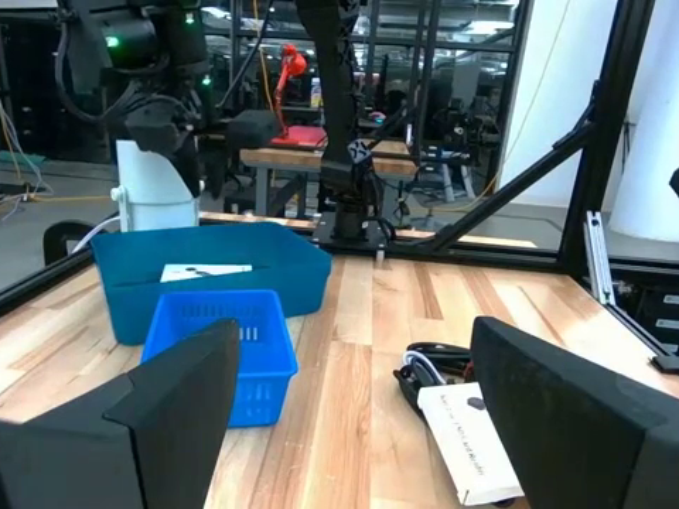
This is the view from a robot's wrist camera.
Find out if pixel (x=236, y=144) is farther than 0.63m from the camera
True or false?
false
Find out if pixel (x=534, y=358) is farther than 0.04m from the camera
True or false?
true
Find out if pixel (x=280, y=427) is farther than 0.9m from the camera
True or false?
false
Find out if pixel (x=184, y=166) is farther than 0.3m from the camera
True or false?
true
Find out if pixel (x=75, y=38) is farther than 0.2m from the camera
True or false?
true
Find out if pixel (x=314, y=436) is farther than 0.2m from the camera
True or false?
true
